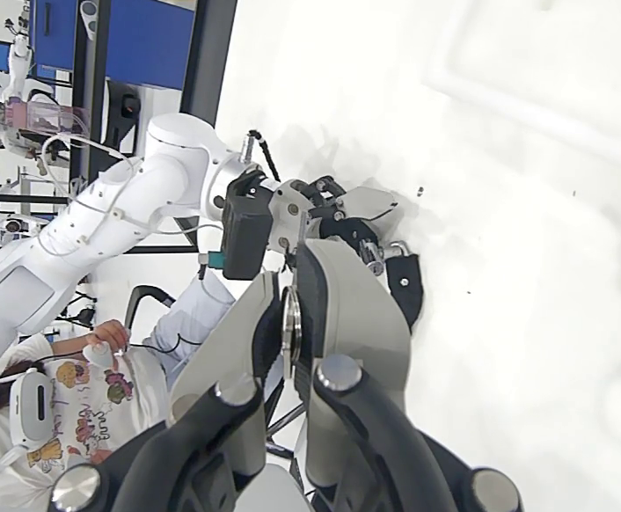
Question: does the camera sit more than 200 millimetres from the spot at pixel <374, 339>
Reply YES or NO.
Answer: NO

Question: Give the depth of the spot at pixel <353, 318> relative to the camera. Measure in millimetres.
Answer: 95

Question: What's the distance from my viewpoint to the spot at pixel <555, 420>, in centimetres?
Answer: 31.2

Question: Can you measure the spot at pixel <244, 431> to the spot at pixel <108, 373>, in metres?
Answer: 1.063

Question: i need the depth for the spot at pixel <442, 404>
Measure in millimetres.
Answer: 392

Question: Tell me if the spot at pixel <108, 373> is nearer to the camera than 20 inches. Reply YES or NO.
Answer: NO

